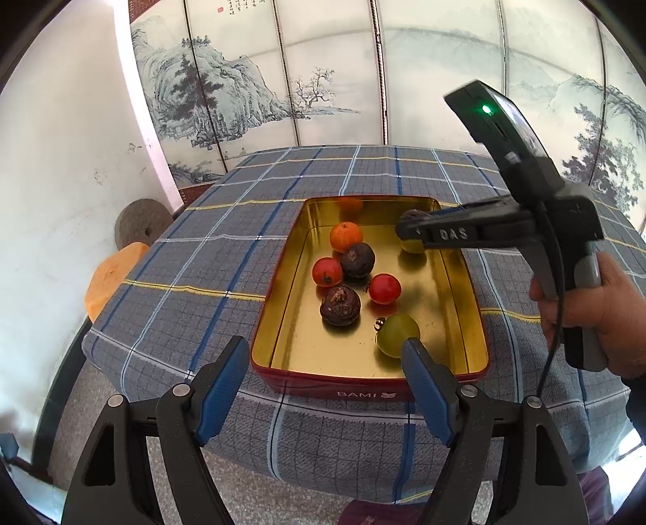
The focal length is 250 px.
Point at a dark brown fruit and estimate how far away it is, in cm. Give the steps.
Pixel: (342, 303)
Edges: (332, 325), (350, 288)
Span in the image = sqrt((350 - 332)^2 + (325 - 288)^2) = 41 px
Actual span ≈ 3.8 cm
Distance = focal length * actual span / span in the image = 250 * 3.8 / 41 = 23.2 cm
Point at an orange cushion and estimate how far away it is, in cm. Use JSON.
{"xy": [113, 270], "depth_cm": 65.5}
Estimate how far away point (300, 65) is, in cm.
81.6
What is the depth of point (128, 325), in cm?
26.1
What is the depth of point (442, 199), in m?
0.38
